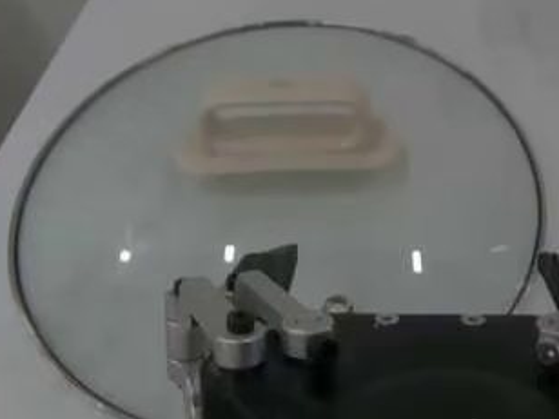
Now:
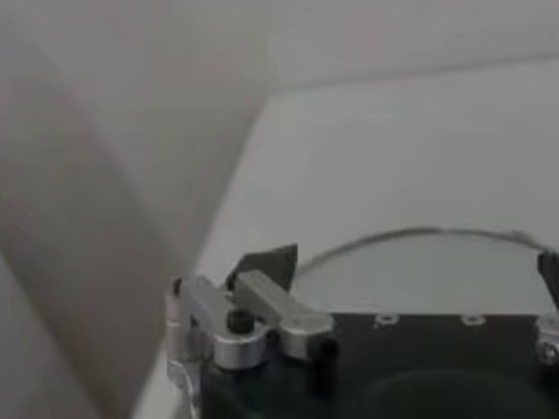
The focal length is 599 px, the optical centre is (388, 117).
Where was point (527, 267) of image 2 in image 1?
[407, 68]
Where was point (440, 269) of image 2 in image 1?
[321, 62]
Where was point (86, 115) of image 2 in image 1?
out of view
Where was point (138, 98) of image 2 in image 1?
out of view
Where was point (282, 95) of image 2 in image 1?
out of view
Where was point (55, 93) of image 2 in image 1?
out of view
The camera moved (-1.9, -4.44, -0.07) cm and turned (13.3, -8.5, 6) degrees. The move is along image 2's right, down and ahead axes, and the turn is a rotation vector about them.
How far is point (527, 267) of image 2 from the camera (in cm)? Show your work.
Match in image 1: (407, 68)
Lens distortion: small
Corrected for the turn = (407, 68) rotated by (-13.3, 8.5, -6) degrees = (500, 202)
Parallax in y = 202 − 267 = -65 px
Pixels from centre = 202 − 117 = 85 px
Depth = (focal length × move down − pixels from centre × move ahead) ÷ parallax = (599 × (-4.44) − 85 × (-0.07)) ÷ (-65) = (-2659.56 − (-5.95)) ÷ (-65) = -2653.61 ÷ (-65) = 40.8 cm
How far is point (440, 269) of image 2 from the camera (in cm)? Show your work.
Match in image 1: (321, 62)
Lens distortion: small
Corrected for the turn = (321, 62) rotated by (-13.3, 8.5, -6) degrees = (412, 204)
Parallax in y = 204 − 269 = -65 px
Pixels from centre = 204 − 117 = 87 px
Depth = (focal length × move down − pixels from centre × move ahead) ÷ parallax = (599 × (-4.44) − 87 × (-0.07)) ÷ (-65) = (-2659.56 − (-6.09)) ÷ (-65) = -2653.47 ÷ (-65) = 40.8 cm
